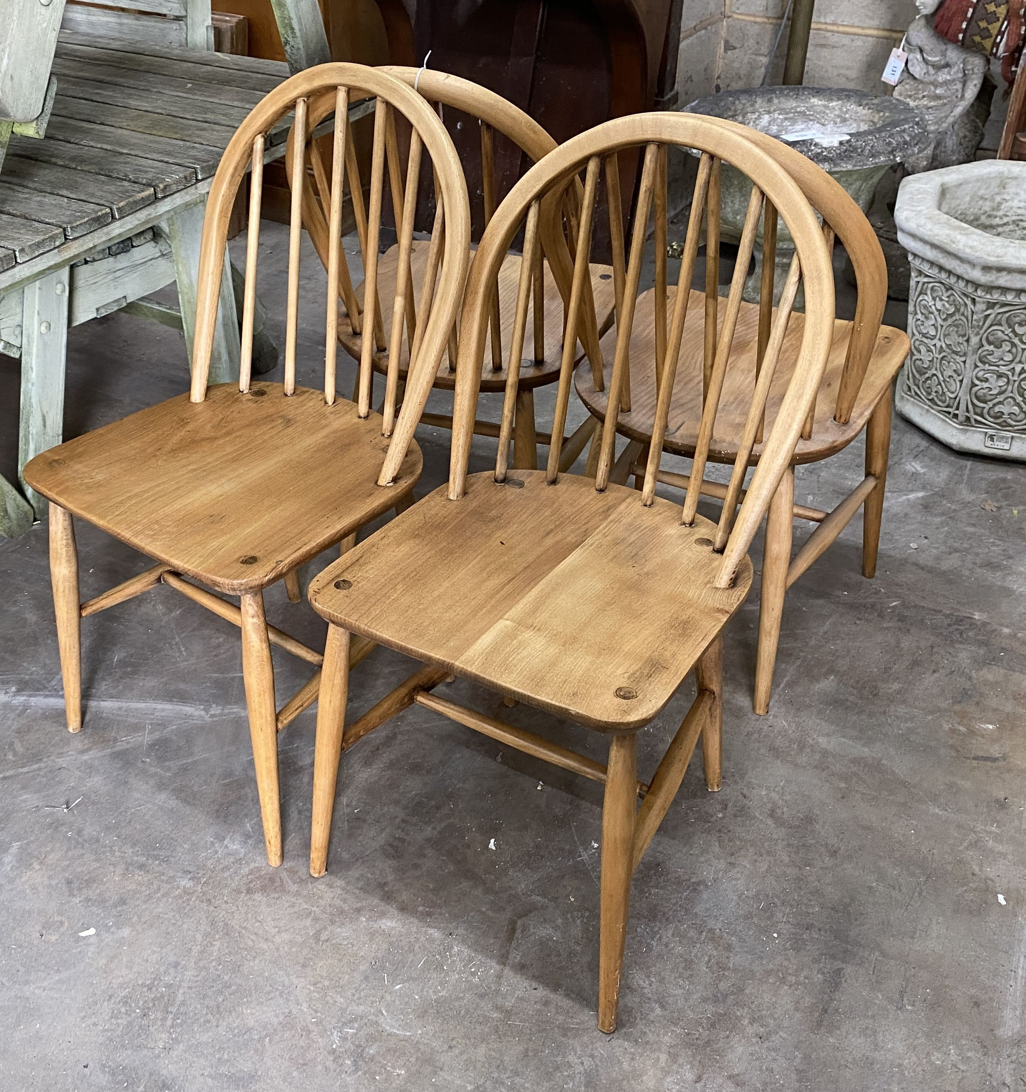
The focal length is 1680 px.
### From this photo, how wide is the hoop back chair near (571,539) (centimeters)? Reply in plain English.
Just about 36 cm.

### From the image, estimate how long the chair seat near (543,592) really is. Measure in centimeters. Reply in plain English.
Estimated 38 cm.

### how long is the hoop back chair near (571,539)
Measure in centimeters. Reply in plain English.
About 85 cm.

